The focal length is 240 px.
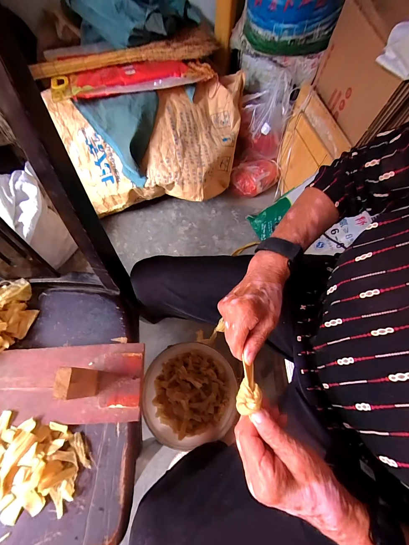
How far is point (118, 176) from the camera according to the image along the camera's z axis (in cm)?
90.6

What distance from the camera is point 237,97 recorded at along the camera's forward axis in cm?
105.0

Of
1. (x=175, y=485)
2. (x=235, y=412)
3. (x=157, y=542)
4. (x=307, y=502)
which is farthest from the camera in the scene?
(x=235, y=412)

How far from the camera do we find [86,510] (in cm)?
33.9

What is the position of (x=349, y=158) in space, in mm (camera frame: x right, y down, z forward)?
(204, -161, 336)

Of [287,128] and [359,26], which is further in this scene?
[287,128]

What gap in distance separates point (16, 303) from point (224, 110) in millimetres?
953

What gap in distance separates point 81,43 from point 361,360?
1253mm

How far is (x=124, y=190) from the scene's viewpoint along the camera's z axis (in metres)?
0.902

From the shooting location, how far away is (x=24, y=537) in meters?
0.328

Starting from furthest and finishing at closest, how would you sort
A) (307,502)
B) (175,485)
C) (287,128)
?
(287,128)
(175,485)
(307,502)

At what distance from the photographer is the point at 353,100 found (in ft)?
2.578

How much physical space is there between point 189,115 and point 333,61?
531mm

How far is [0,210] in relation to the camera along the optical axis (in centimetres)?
76.2

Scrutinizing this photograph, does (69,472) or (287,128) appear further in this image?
(287,128)

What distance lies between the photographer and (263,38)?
3.005 feet

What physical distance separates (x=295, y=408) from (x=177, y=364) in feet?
1.303

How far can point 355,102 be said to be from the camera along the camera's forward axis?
0.790 meters

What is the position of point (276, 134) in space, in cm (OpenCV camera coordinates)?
(31.1, -59.5, 102.9)

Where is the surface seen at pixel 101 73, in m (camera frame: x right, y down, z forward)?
(-0.350, -0.676, 0.808)

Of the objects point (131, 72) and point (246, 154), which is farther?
point (246, 154)

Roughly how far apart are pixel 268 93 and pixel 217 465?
1238 millimetres

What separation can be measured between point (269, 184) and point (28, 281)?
1.007 m
